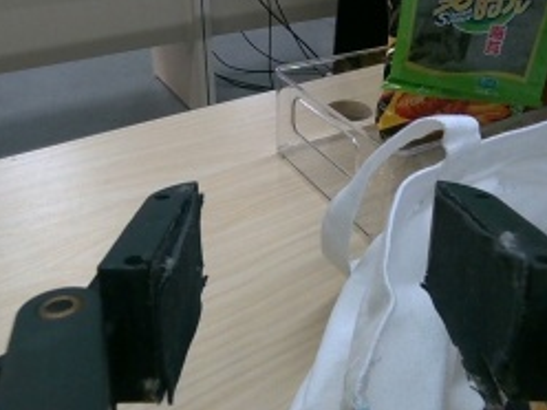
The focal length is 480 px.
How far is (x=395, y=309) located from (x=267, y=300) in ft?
0.383

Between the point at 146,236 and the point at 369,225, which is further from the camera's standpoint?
the point at 369,225

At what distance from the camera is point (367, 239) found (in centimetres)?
33.3

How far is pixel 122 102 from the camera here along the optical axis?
1.885m

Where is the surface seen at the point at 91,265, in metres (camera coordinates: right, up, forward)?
(-0.117, -0.039, 0.311)

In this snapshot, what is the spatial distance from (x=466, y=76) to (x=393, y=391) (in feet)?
0.927

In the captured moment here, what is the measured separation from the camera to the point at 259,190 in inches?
14.94

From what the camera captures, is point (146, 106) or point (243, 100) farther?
point (146, 106)

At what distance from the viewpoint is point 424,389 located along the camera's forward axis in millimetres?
172

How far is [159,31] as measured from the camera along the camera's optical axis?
150.5 centimetres

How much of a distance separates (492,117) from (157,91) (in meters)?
1.774

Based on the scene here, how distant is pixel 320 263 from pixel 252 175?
0.114 metres

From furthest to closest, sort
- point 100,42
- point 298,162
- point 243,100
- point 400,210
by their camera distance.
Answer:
1. point 100,42
2. point 243,100
3. point 298,162
4. point 400,210

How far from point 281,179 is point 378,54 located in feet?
0.502

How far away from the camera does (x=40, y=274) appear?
0.304 m

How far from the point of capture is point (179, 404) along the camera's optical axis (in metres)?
0.238

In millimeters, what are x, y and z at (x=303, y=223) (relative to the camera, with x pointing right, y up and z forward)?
(21, -13, 347)

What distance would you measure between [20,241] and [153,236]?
29.4cm

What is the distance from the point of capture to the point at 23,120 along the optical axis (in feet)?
5.767

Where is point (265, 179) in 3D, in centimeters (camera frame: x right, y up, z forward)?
(-0.6, 2.1, 39.1)

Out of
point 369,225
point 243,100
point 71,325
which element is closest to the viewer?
point 71,325

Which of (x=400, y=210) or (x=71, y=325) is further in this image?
(x=400, y=210)

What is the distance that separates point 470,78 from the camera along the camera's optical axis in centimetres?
36.8
